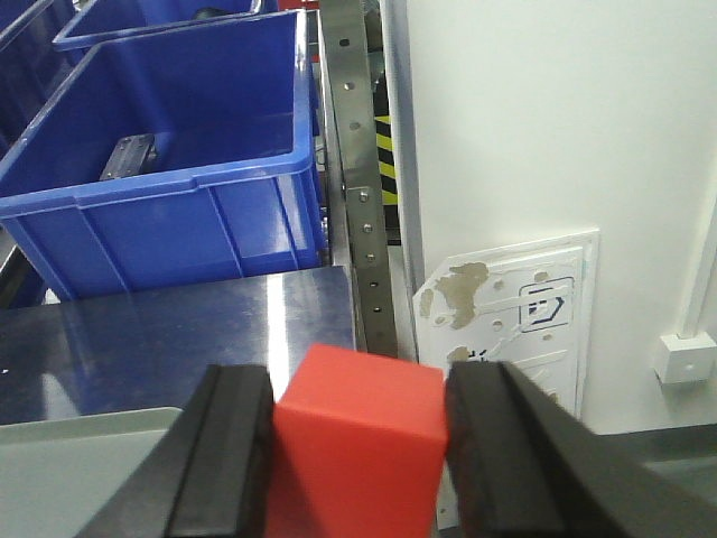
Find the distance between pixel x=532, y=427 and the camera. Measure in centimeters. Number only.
8.5
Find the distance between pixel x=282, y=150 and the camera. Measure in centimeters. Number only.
91.1
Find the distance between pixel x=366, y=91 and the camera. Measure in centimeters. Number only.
70.0
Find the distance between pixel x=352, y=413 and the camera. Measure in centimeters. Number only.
9.4
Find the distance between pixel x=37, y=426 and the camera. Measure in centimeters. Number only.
47.0
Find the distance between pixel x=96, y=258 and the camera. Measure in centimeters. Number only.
63.9
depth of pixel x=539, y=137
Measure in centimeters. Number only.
83.4
